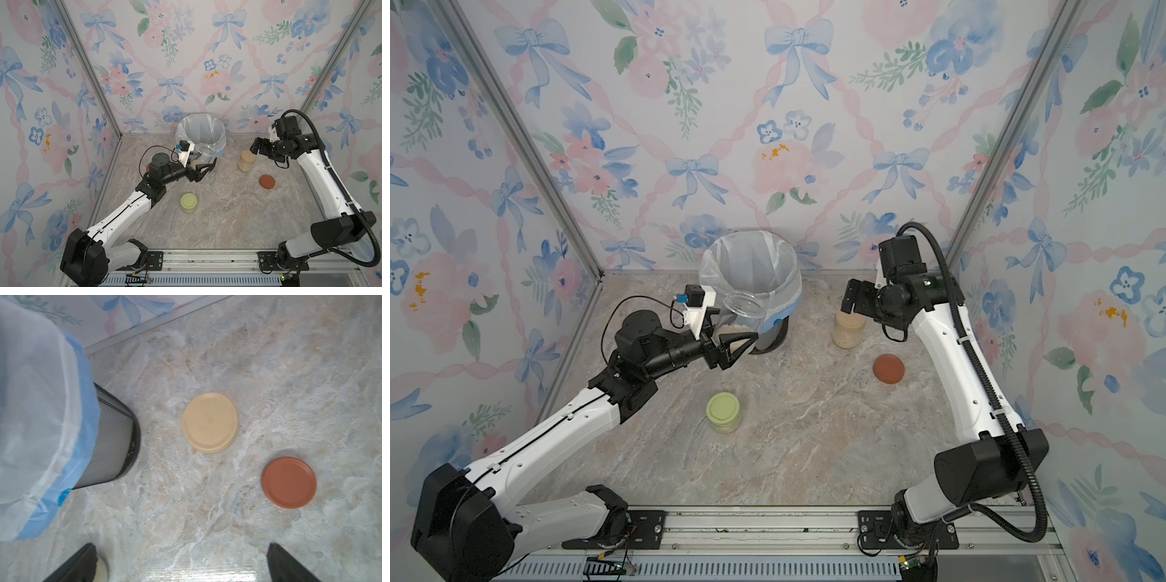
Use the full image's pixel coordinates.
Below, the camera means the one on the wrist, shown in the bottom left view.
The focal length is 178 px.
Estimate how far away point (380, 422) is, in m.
0.291
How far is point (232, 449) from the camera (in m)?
0.354
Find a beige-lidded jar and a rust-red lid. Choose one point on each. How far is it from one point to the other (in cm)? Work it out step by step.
Beige-lidded jar: pixel (211, 422), depth ≈ 25.8 cm
Rust-red lid: pixel (288, 482), depth ≈ 30.7 cm
Difference in the image plane ≈ 16.7 cm
Depth difference = 30.7 - 25.8 = 4.9 cm
Straight-line distance = √(difference in the image plane² + depth difference²) = √(16.7² + 4.9²) = 17.4 cm
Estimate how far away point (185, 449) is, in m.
0.381
